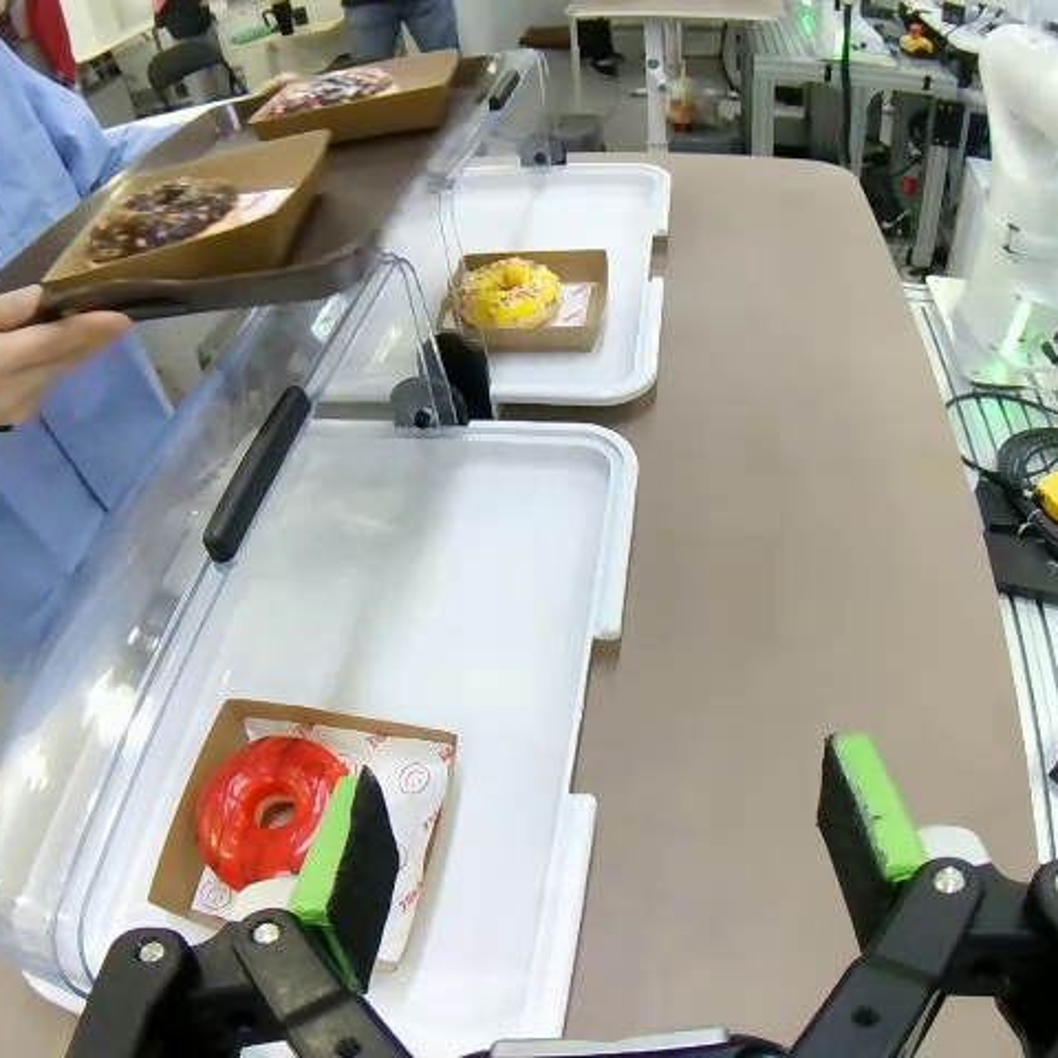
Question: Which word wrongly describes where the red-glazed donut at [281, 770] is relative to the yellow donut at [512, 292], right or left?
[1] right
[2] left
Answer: 1

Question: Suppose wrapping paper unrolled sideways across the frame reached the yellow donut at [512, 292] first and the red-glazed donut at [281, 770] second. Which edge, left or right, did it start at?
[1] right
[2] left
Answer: 1

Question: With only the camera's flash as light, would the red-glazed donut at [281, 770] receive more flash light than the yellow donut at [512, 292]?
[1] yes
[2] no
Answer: 1

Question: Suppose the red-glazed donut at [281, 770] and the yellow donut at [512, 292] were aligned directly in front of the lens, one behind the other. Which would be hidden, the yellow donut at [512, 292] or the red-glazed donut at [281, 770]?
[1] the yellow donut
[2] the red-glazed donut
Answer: 1

